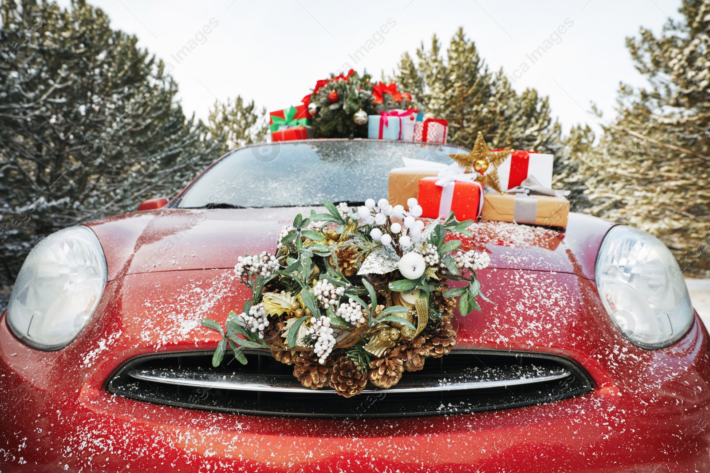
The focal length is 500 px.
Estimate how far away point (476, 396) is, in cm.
92.2
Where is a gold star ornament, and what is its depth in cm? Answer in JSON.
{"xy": [483, 162], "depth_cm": 140.9}
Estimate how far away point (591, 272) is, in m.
1.031
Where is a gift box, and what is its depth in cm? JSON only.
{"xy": [526, 209], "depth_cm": 125.9}
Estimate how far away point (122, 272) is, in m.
1.036
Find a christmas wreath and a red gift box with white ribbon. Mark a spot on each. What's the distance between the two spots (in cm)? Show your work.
Christmas wreath: pixel (355, 294), depth ≈ 86.0 cm
Red gift box with white ribbon: pixel (451, 196), depth ≈ 125.0 cm
Difference across the image ≈ 31.2 cm
Depth difference = 125.0 - 86.0 = 39.0 cm
Distance = √(difference across the image² + depth difference²) = √(31.2² + 39.0²) = 49.9 cm
